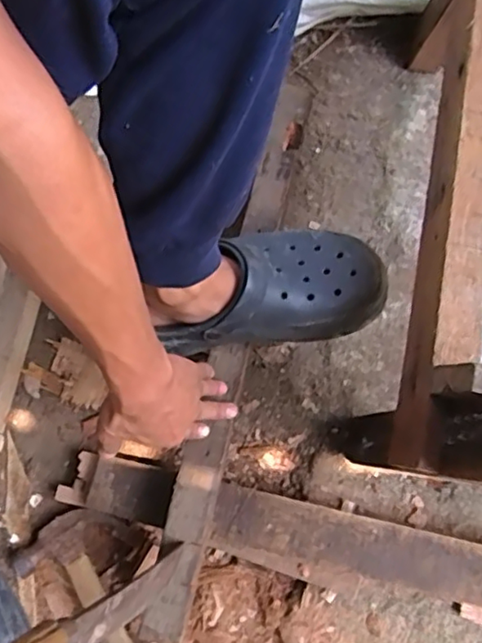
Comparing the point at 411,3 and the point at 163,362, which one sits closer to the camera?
the point at 163,362

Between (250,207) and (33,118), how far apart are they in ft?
1.481

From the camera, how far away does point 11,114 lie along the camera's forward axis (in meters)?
0.258

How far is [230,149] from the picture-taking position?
14.43 inches

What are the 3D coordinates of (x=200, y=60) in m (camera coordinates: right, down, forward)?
(-0.022, -0.132, 0.306)

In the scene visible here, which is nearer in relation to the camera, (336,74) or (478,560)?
(478,560)

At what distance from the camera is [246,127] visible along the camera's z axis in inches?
14.13

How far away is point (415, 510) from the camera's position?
71.9 cm

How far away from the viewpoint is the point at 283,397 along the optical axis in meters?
0.742

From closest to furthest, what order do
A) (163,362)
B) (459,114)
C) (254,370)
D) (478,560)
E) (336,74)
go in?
(163,362), (459,114), (478,560), (254,370), (336,74)

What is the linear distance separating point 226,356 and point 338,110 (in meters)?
0.397

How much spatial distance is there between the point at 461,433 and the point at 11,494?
506 mm

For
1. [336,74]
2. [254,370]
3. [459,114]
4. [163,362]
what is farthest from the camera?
[336,74]

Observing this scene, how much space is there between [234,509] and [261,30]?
0.489 metres

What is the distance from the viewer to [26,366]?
72.2cm

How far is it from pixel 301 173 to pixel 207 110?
1.561 feet

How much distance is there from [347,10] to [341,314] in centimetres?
45.9

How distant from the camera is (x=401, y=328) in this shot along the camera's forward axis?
0.766 meters

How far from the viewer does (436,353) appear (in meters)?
0.480

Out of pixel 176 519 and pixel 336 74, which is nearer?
pixel 176 519

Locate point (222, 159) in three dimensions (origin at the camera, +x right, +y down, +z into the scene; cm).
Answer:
(-1.3, -9.9, 36.8)

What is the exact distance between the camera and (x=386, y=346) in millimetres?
756

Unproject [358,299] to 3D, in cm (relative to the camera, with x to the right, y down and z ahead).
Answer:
(11.0, -2.1, 58.7)
